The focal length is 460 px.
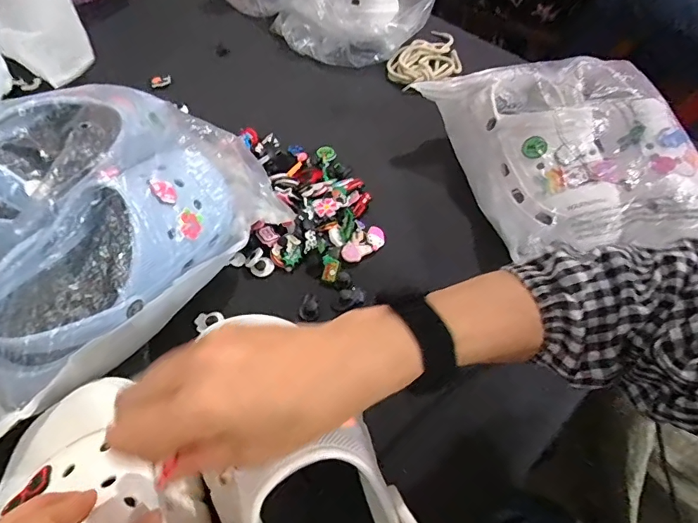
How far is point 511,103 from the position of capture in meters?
0.504

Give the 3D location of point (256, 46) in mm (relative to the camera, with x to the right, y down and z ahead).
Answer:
(-146, -340, 733)

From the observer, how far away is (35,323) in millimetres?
308

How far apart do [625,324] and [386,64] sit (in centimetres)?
56.9

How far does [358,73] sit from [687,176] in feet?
1.517

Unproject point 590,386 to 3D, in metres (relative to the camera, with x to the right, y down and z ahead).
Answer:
(0.150, 0.078, 0.281)

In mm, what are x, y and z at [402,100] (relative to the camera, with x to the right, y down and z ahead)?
(79, -235, 666)

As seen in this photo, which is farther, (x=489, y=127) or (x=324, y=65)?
(x=324, y=65)

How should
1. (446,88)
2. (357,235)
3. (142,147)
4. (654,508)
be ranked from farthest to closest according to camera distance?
(654,508) > (446,88) > (357,235) > (142,147)

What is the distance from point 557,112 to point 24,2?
0.688 metres

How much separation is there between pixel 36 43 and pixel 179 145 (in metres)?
0.349

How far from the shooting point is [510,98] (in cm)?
50.7

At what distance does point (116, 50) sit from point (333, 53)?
1.364ft

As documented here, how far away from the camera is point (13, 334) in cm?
30.0

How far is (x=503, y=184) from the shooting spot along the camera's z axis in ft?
1.591

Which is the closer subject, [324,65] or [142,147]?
[142,147]

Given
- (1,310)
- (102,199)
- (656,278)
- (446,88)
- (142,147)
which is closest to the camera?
(656,278)

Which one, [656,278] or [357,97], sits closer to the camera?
[656,278]

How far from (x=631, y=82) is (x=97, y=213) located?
567 mm

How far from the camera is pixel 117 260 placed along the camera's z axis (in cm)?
34.5

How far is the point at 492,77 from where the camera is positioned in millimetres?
533

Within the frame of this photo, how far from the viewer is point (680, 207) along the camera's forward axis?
1.440 feet

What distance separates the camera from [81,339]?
0.326m
